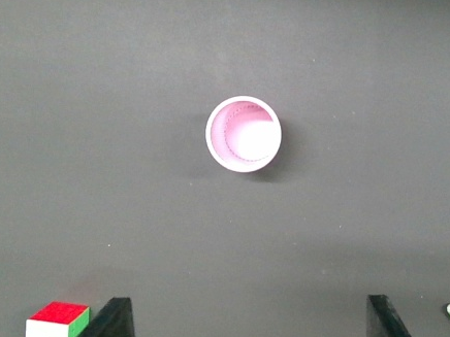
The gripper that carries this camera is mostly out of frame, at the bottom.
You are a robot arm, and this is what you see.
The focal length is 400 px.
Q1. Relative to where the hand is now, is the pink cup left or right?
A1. Left.

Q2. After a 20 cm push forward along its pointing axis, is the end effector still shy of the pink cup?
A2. Yes.

